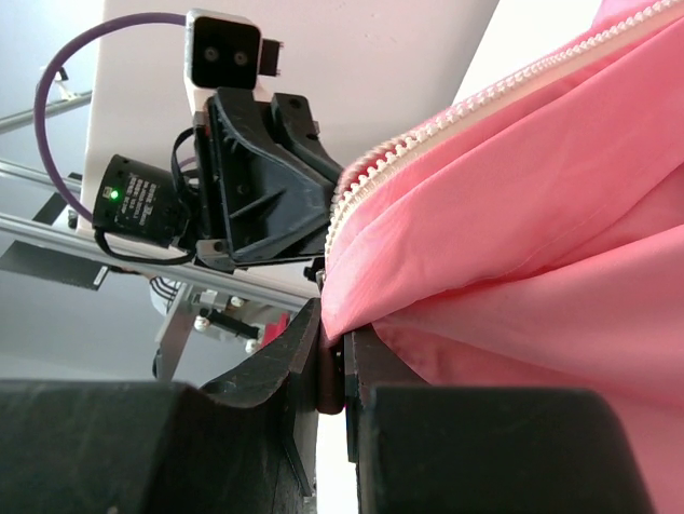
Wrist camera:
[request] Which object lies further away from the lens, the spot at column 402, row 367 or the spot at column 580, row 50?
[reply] spot at column 580, row 50
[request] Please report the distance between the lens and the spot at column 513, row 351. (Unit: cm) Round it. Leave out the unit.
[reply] 15
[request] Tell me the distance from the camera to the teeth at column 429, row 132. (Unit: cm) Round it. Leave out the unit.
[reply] 13
